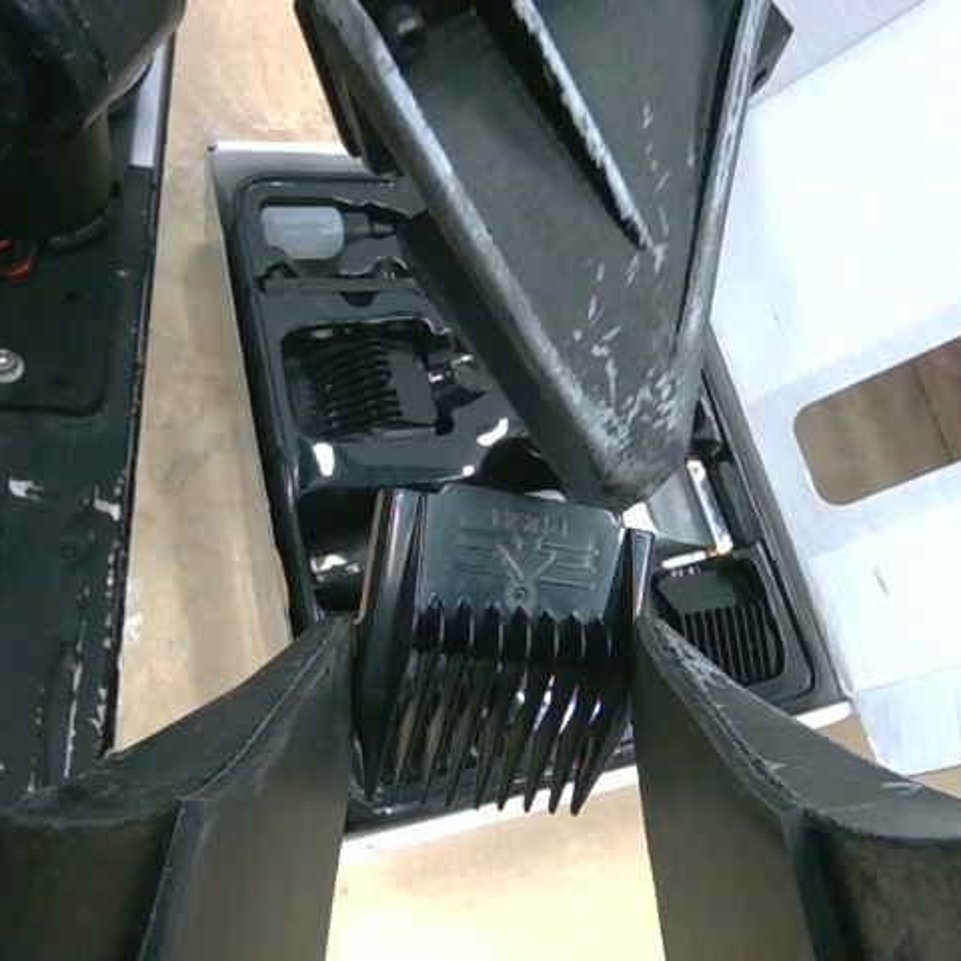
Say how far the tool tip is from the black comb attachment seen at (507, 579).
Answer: The gap is 0.6 inches.
